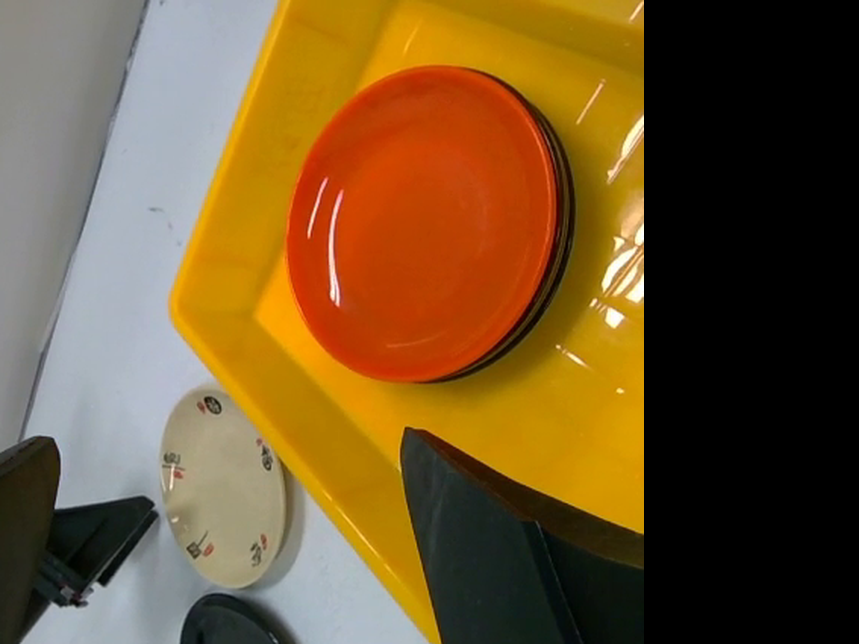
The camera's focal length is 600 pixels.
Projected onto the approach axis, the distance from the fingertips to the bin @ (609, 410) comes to 69 millimeters.
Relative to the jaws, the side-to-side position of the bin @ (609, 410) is 161 millimeters right.
